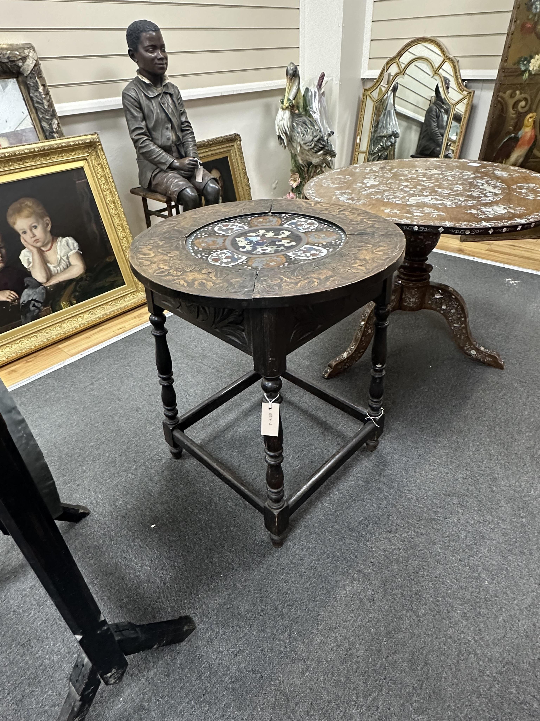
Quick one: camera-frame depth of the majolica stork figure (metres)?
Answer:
2.96 m
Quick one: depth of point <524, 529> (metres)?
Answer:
1.41 m
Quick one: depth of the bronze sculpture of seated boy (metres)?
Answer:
2.37 m
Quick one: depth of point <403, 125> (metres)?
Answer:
3.17 m
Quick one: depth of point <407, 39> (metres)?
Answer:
3.11 m
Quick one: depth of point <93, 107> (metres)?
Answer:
2.36 m
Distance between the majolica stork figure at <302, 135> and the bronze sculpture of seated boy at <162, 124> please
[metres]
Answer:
0.92 m
